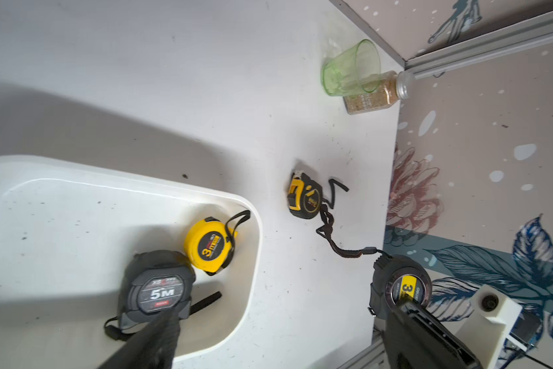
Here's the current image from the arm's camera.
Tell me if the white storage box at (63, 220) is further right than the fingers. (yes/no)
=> No
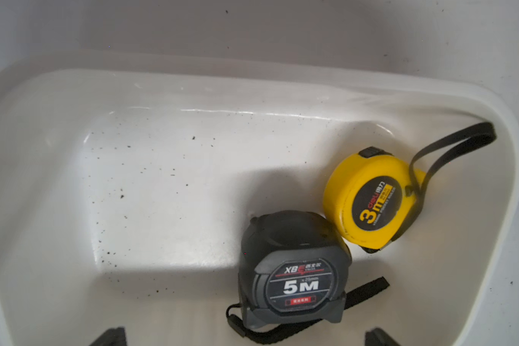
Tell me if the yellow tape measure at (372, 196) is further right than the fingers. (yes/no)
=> Yes
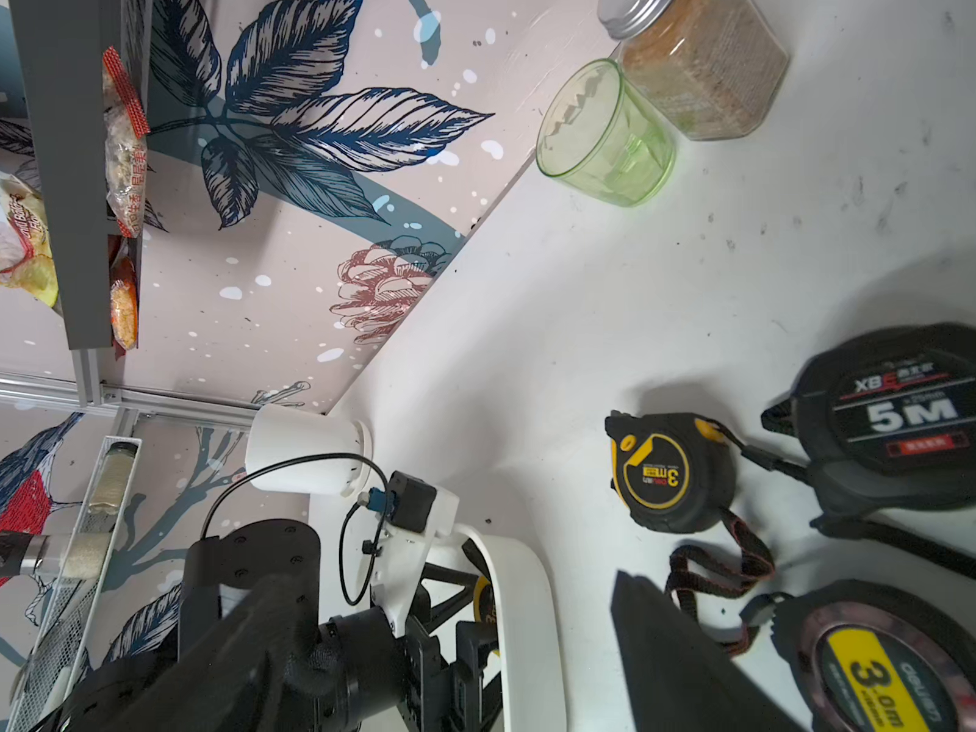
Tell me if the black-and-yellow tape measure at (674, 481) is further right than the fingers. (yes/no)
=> Yes
